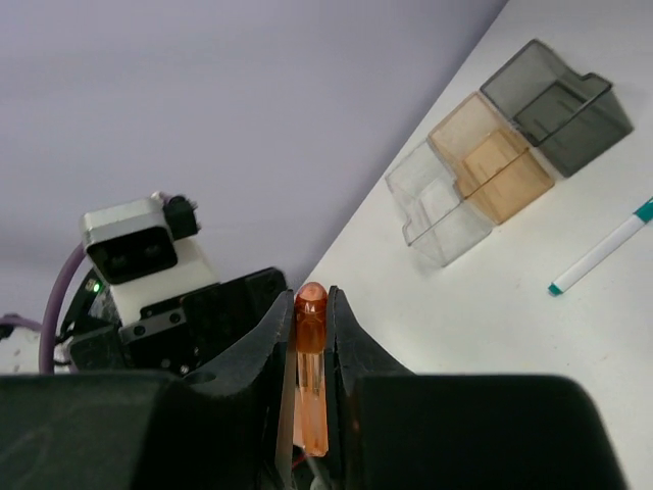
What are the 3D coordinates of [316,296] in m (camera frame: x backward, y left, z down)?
(-0.140, 0.004, 0.017)

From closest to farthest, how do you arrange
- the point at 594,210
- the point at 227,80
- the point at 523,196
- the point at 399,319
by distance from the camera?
the point at 594,210
the point at 523,196
the point at 399,319
the point at 227,80

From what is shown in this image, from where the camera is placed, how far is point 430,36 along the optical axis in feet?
2.20

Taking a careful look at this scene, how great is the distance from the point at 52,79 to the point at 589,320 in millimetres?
677

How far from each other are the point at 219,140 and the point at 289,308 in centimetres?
56.3

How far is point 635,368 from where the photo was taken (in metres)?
0.29

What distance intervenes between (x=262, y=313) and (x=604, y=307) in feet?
0.92

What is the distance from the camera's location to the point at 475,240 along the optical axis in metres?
0.46

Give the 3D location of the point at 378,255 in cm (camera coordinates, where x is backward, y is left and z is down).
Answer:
(-60.4, -7.4, 1.2)

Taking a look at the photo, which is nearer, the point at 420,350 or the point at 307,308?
the point at 307,308

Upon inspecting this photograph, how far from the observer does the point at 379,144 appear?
71.5cm

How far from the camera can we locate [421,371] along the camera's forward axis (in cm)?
43.8

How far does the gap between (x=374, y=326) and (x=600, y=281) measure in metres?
0.27

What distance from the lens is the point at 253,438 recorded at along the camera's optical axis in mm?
62

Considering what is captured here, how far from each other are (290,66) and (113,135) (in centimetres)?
28.1

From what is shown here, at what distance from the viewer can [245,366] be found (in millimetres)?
81

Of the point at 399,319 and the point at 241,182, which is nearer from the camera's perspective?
the point at 399,319

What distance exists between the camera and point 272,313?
0.12 meters

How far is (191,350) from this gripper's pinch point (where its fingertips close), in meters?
0.11

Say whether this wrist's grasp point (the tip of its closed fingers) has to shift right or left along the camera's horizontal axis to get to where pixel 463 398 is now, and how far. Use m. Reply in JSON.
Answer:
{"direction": "right", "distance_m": 0.016}

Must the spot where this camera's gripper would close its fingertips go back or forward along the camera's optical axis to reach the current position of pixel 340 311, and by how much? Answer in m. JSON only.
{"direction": "back", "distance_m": 0.030}

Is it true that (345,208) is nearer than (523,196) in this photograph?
No

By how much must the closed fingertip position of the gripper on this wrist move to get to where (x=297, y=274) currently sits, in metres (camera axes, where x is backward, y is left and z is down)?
(-0.615, 0.054, 0.031)

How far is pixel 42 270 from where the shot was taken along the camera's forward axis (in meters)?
0.62

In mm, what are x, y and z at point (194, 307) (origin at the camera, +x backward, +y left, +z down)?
(-215, 72, 32)

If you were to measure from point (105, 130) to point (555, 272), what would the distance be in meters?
0.60

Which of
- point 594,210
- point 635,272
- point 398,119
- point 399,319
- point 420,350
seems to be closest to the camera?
point 635,272
